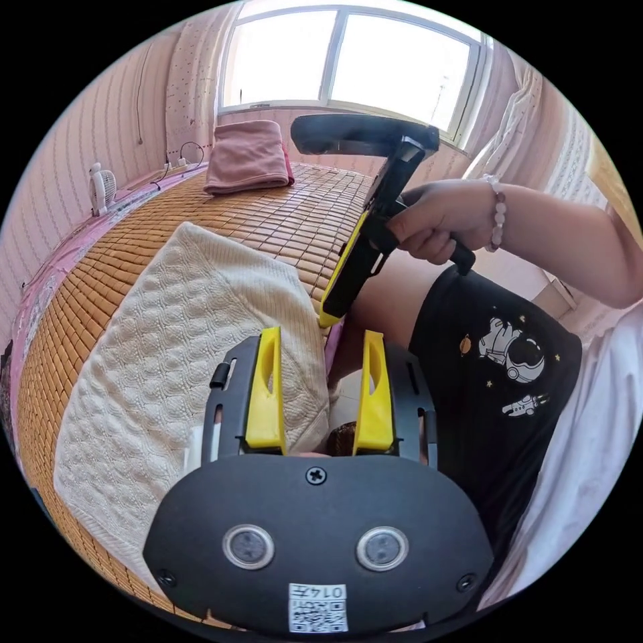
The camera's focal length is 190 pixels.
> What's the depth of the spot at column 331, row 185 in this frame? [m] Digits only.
0.495
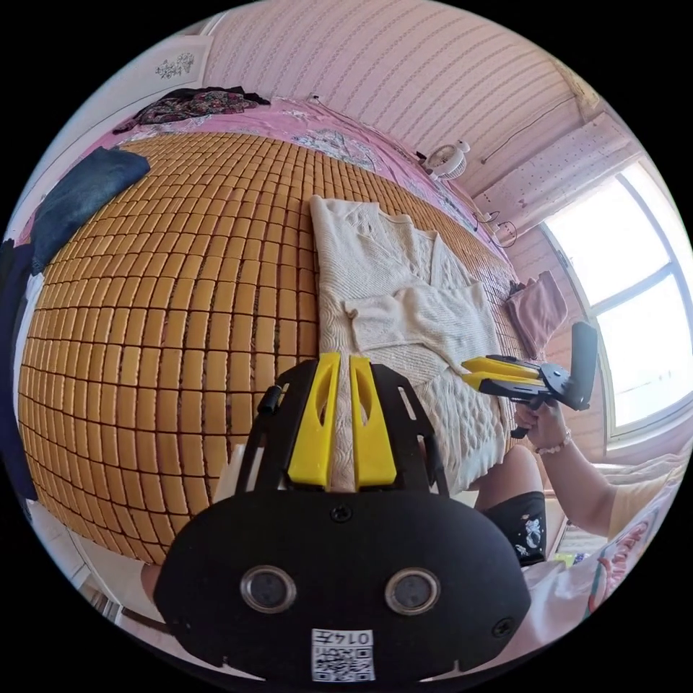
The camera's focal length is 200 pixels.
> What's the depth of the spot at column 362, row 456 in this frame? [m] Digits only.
0.066
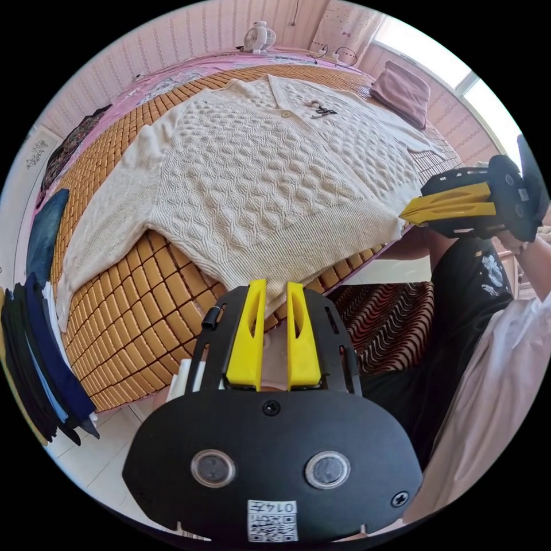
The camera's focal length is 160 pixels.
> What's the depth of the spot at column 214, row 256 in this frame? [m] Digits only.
0.160
